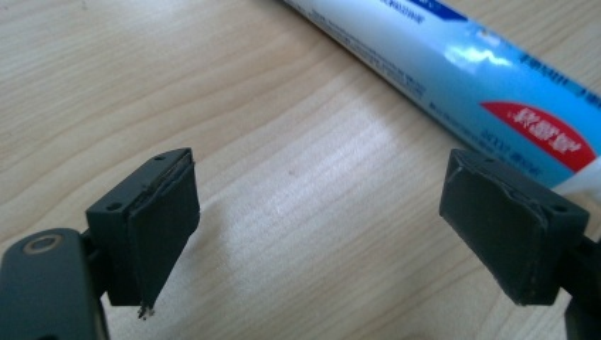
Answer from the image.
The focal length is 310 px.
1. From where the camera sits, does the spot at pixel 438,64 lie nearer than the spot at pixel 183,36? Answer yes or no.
yes
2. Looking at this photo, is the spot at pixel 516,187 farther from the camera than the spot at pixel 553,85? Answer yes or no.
no
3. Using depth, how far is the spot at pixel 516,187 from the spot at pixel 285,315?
0.080 metres
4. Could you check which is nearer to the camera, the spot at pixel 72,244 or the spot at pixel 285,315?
the spot at pixel 72,244
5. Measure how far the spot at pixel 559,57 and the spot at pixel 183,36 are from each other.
0.196 metres
